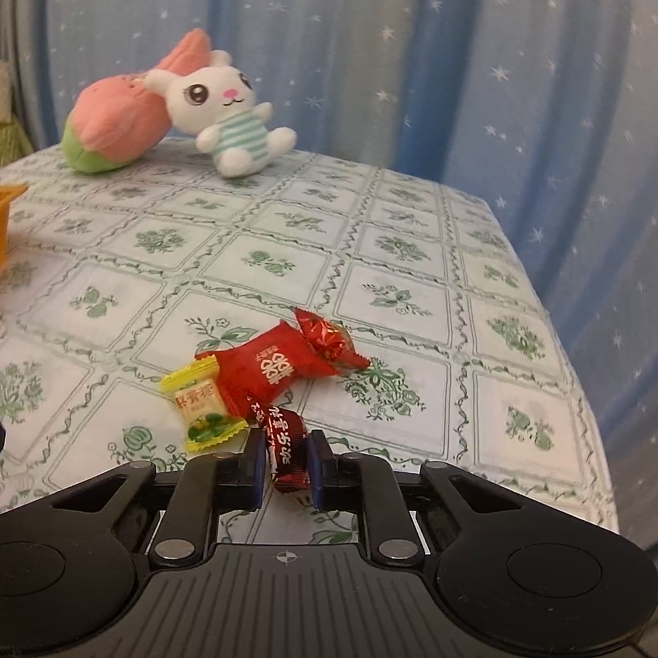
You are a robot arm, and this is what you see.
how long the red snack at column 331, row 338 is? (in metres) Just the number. 0.044
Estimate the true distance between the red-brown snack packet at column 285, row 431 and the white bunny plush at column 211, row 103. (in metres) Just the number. 0.402
